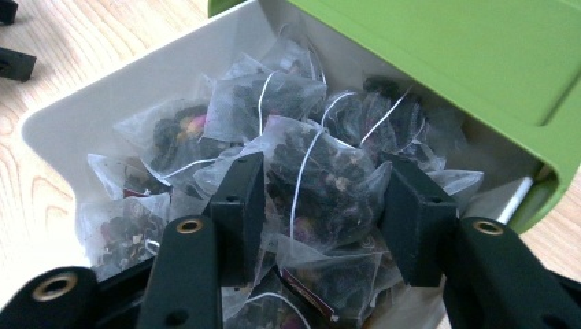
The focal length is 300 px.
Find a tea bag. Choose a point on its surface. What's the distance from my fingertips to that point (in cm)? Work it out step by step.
Where the fingertips would meet: at (313, 187), depth: about 11.2 cm
Tea bag: at (255, 96), depth: about 13.2 cm
Ahead = object depth - fingertip depth = 13.2 - 11.2 = 2.0 cm
Right of the fingertips: about -2.4 cm
Down from the fingertips: about -3.9 cm
Distance = sqrt(ahead^2 + right^2 + down^2) = sqrt(2.0^2 + (-2.4)^2 + (-3.9)^2) = 5.0 cm
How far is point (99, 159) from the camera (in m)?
0.13
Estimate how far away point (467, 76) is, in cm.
10.3
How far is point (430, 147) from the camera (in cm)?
11.3
